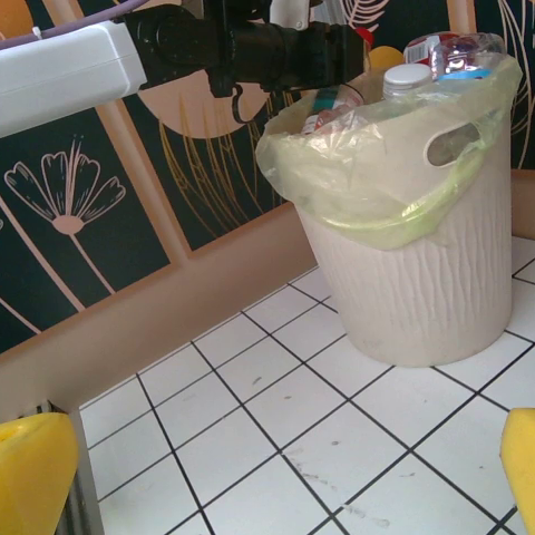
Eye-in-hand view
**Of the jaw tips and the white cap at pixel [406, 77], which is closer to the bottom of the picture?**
The jaw tips are nearer the bottom of the picture than the white cap at pixel [406, 77].

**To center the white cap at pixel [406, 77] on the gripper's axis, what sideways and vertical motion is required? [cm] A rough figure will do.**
Go 10 cm right and 6 cm up.

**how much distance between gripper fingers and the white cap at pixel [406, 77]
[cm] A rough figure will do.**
Something like 35 cm.

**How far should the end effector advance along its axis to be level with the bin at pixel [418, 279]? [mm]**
Around 324 mm to go.

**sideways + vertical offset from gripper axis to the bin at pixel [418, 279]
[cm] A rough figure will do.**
Shift 14 cm right and 13 cm down.

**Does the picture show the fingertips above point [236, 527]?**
Yes.

